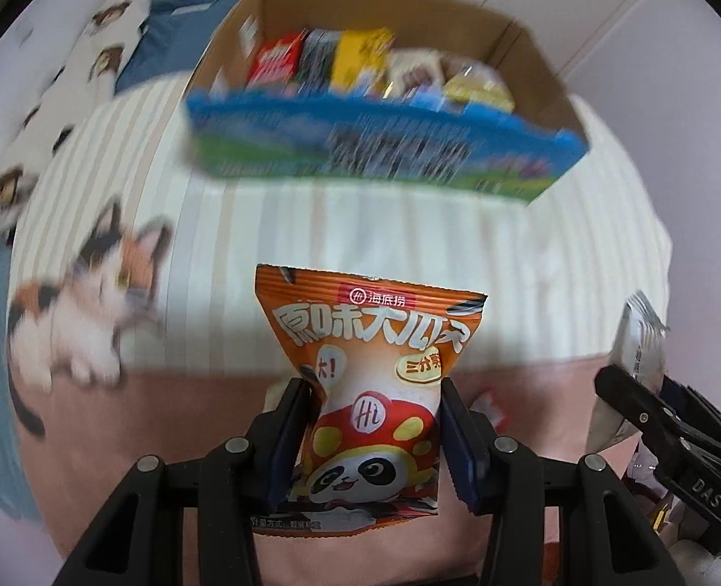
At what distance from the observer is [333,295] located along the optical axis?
0.094 metres

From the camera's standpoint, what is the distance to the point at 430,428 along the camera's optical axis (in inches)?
3.44

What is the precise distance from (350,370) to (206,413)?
200mm

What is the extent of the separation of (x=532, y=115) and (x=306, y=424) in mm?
376

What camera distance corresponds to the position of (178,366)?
0.734 ft

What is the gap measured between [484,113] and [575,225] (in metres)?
0.208

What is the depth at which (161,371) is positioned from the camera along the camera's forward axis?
0.219 metres

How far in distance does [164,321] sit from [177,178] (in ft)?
0.451

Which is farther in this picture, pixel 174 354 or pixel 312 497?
pixel 174 354

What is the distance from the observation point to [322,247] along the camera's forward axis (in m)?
0.267

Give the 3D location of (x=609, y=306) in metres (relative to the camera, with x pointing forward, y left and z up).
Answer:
(0.289, -0.301, -0.013)

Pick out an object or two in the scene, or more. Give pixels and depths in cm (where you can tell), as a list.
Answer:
- orange snack packet (372, 390): 8.6 cm
- open cardboard box (382, 103): 18.4 cm
- red packet (489, 407)
- printed calico cat (86, 303)

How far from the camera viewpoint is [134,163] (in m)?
0.241

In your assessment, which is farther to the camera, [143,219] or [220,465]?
[143,219]

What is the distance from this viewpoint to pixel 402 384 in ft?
0.289

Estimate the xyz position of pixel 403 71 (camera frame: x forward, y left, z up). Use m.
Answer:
(0.297, -0.048, 0.261)

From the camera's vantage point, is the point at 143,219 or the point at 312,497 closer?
the point at 312,497

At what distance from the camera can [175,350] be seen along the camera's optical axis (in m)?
0.225
